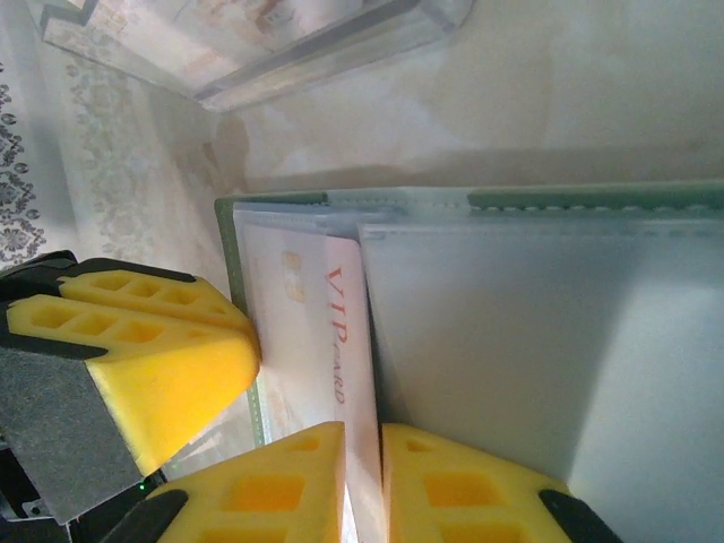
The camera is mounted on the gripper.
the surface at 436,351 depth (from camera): 7.6 cm
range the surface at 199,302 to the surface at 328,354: 6.0 cm
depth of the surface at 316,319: 9.8 cm
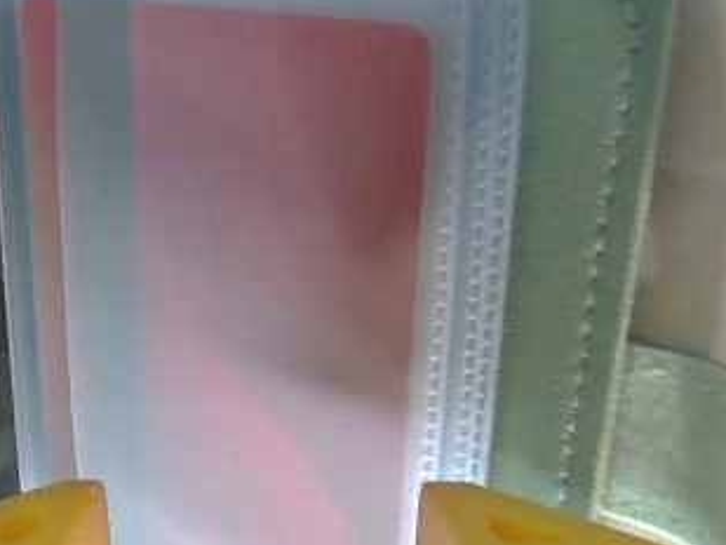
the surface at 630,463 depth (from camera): 10.9 cm
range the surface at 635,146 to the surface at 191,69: 4.8 cm
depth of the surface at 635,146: 9.2 cm
